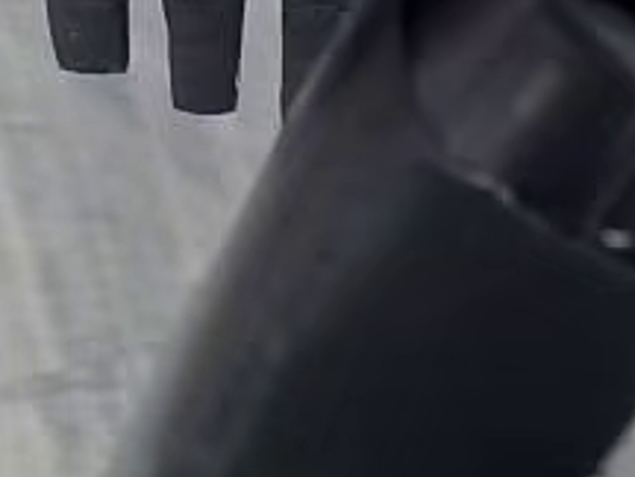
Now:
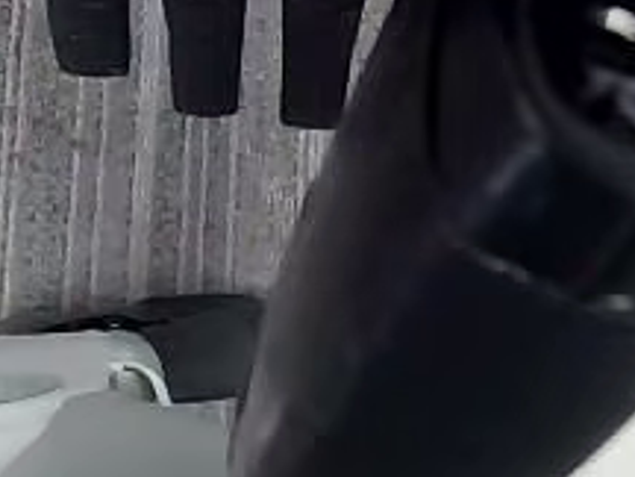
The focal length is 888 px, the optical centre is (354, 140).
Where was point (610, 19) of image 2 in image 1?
moved
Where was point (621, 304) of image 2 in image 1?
on the gripper
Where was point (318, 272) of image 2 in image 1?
on the gripper
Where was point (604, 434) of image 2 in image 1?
on the gripper
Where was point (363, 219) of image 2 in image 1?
on the gripper
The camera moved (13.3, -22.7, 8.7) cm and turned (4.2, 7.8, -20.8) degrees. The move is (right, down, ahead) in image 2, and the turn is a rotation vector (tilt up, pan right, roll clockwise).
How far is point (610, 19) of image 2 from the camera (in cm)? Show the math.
In image 1: it moved, so can't triangulate
Estimated depth ~ 5.4 cm
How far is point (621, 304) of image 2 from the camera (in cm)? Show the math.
In image 1: it moves with the camera, so can't triangulate
Estimated depth ~ 5.4 cm
